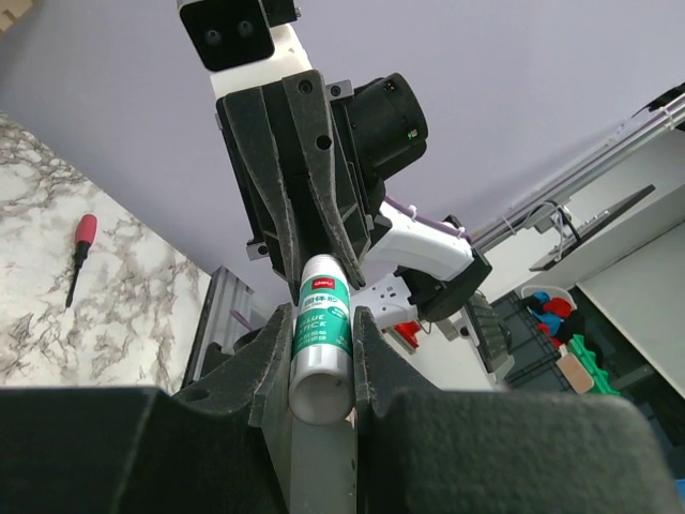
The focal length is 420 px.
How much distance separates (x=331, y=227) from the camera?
0.187m

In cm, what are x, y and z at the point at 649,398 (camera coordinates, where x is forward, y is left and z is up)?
(242.1, -177.0, -79.8)

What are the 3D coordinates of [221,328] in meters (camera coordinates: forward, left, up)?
(0.748, 0.223, -0.118)

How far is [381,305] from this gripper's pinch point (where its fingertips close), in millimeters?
431

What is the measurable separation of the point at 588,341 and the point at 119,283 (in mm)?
2770

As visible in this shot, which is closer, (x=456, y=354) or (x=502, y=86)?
(x=502, y=86)

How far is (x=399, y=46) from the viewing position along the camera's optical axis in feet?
2.165

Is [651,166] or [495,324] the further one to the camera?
[651,166]

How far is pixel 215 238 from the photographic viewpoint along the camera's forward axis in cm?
82.8

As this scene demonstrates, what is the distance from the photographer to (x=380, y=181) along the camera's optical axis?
356 mm

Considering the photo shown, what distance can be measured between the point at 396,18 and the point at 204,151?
383 millimetres

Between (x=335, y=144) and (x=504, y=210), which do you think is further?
(x=504, y=210)

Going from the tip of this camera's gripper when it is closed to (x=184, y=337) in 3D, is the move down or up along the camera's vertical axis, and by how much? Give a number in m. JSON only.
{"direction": "down", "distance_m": 0.101}

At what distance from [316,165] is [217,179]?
605mm

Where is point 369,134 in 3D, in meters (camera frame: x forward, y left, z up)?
(0.312, -0.018, 0.095)

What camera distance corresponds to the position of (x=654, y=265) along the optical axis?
2.793 meters

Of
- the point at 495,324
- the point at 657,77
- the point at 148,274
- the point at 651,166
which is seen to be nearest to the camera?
the point at 148,274

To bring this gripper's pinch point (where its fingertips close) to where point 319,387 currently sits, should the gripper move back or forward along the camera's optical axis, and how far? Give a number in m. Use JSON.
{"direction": "back", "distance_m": 0.070}

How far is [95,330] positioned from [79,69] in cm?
41.0

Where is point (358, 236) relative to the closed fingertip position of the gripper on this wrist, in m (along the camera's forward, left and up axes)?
(0.096, -0.014, 0.034)

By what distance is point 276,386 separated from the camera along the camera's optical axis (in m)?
0.079

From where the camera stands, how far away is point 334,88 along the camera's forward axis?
24.0 cm

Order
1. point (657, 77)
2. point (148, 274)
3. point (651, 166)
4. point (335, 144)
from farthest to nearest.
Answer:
point (651, 166)
point (657, 77)
point (148, 274)
point (335, 144)

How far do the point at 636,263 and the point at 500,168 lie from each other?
268.5 cm

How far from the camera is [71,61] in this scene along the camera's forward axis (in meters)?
0.633

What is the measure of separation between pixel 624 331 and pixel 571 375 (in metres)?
0.677

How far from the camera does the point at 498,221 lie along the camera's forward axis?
33.20 inches
